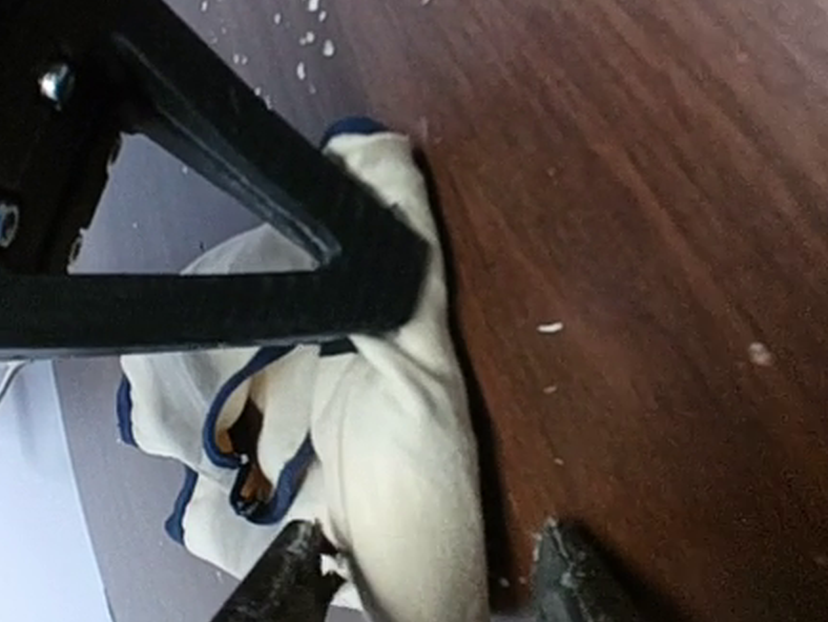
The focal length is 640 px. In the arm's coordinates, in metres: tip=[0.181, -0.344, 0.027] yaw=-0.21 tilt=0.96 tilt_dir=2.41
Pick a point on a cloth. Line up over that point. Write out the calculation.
Cloth: pixel (365, 439)
Spot straight below the gripper: (431, 554)
Error right in the picture ≈ -0.013 m
Error up in the picture ≈ 0.018 m
Picture right, in the arm's axes = (cos(yaw), sin(yaw)) = (cos(-0.21), sin(-0.21)) = (0.978, -0.208)
Picture up, in the arm's axes = (-sin(yaw), cos(yaw)) = (0.208, 0.978)
Move = error right · picture right + error up · picture up = -0.013 · (0.978, -0.208) + 0.018 · (0.208, 0.978) = (-0.009, 0.020) m
New position = tip + move = (0.181, -0.344) + (-0.009, 0.020) = (0.172, -0.324) m
Length of the move = √((-0.009)² + 0.020²) = 0.022 m
Lined up before moving (within 0.02 m)? 0.022 ≥ 0.02, so no
